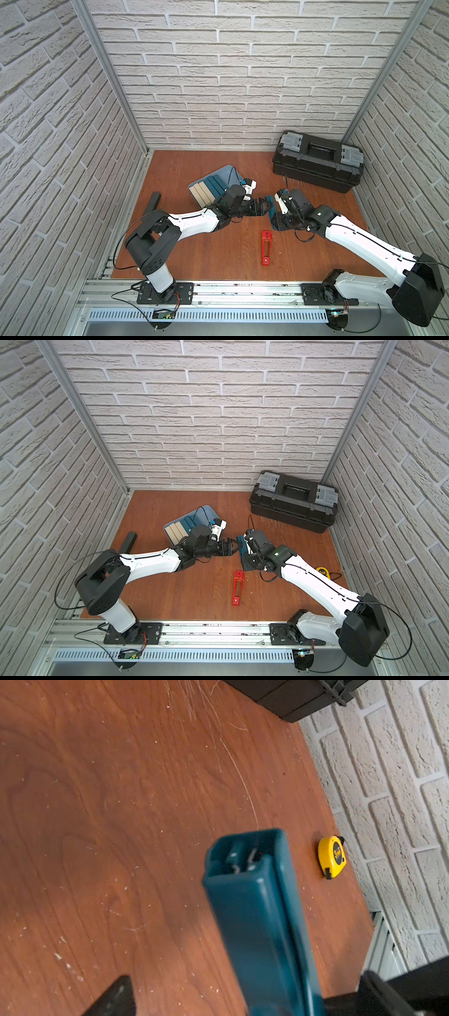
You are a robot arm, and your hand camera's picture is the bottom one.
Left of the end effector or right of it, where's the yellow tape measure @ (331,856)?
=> right
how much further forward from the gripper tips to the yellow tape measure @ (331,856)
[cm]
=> around 31.4 cm
